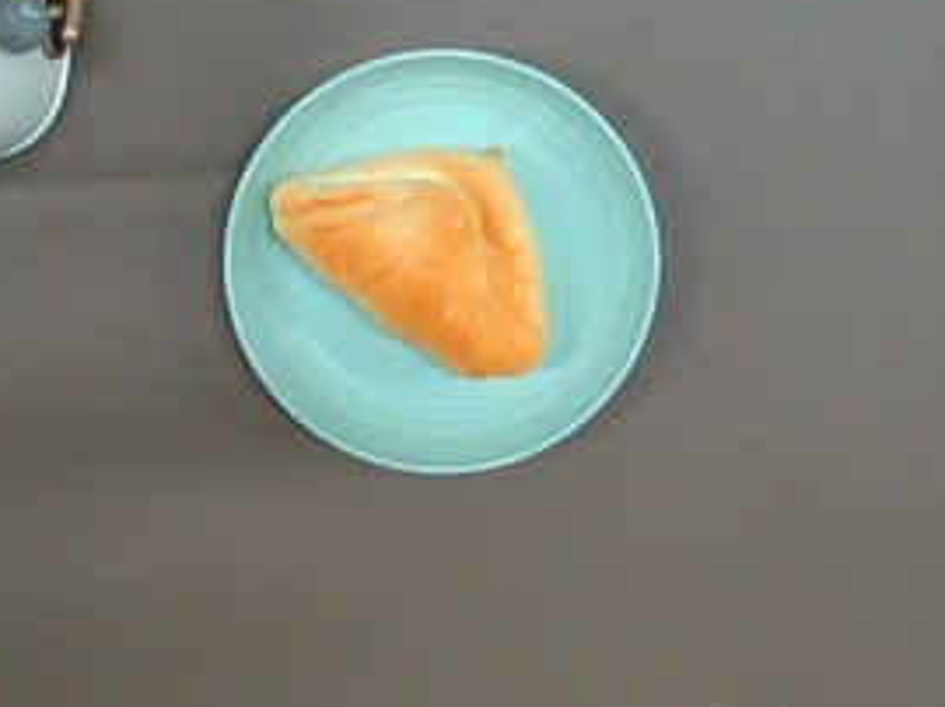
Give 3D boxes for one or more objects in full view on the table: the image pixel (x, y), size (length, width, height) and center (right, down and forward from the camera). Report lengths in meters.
light green plate: [348, 383], [0.195, 0.193, 0.016], [-0.014, -0.040, 0.631] m

